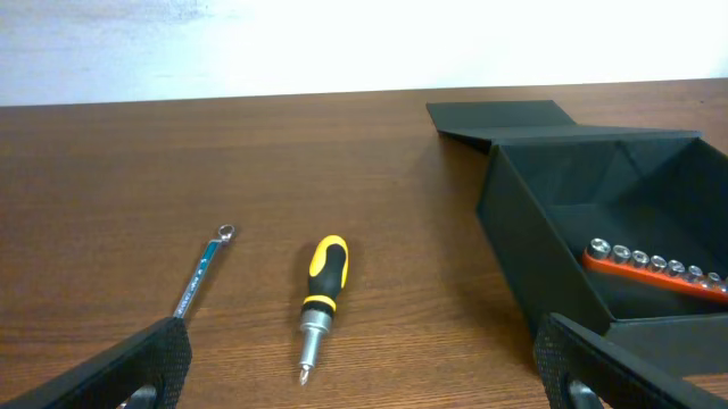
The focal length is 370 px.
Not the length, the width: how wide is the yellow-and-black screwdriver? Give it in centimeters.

2.3 centimeters.

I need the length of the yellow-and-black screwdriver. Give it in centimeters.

10.7 centimeters.

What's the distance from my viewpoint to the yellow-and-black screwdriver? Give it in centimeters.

28.8 centimeters.

